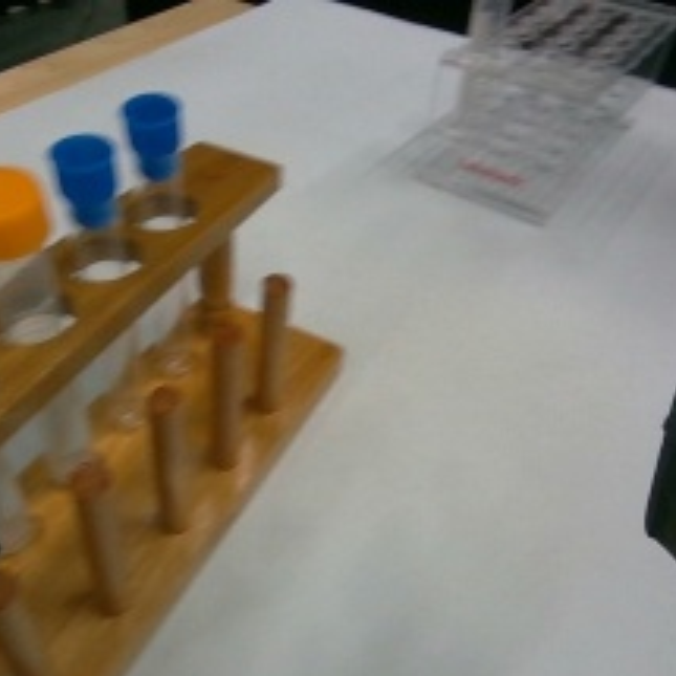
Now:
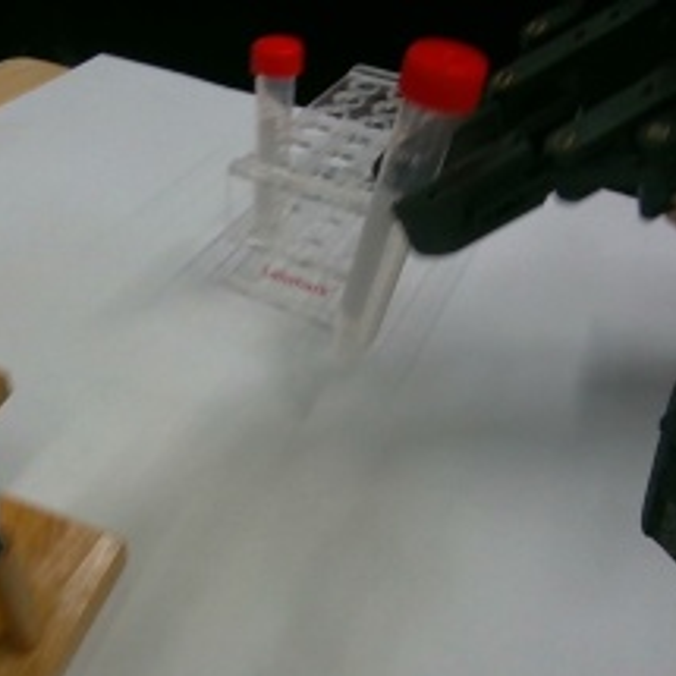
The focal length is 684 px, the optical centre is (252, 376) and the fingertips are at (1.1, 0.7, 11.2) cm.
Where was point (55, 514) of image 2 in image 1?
[287, 326]
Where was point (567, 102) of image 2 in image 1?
out of view
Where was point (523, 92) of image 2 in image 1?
out of view
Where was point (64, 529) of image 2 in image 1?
[296, 335]
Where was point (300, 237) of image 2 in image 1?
[501, 129]
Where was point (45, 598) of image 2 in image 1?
[284, 378]
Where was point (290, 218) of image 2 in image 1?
[494, 109]
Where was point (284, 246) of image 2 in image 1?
[484, 138]
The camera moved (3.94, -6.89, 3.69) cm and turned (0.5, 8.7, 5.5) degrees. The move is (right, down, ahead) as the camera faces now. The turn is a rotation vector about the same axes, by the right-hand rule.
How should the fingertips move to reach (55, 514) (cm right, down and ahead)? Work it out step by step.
Match in image 1: (287, 326)
Lens distortion: small
With the camera's turn undone = (287, 326) rotated by (-0.5, -8.7, -5.5) degrees = (178, 334)
Disparity in y = 334 - 514 = -180 px
Pixels from centre = 334 - 376 = -42 px
Depth = (focal length * move down - pixels from centre * move ahead) / disparity = (684 * (-6.89) - (-42) * 3.69) / (-180) = (-4712.76 - (-154.98)) / (-180) = -4557.78 / (-180) = 25.3 cm
Right of the camera = (x - centre x) * depth / focal length = (55 - 252) * 25.3 / 684 = -7.3 cm
Down from the camera = (y - centre y) * depth / focal length = (514 - 376) * 25.3 / 684 = 5.1 cm
From the fingertips = (right, down, depth) - fingertips = (-7.3, 5.1, 25.3) - (1.1, 0.7, 11.2) = (-8.4, 4.4, 14.1) cm
Would closing now pinch that exact spot? no
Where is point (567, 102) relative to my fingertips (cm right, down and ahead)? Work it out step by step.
Match in image 1: out of view, so can't triangulate
Depth by eye: about 20.8 cm
Right of the camera = (x - centre x) * depth / focal length = (567 - 252) * 20.8 / 684 = 9.6 cm
Down from the camera = (y - centre y) * depth / focal length = (102 - 376) * 20.8 / 684 = -8.3 cm
From the fingertips = (right, down, depth) - fingertips = (9.6, -8.3, 20.8) - (1.1, 0.7, 11.2) = (8.5, -9.0, 9.6) cm
Would closing now pinch that exact spot? no
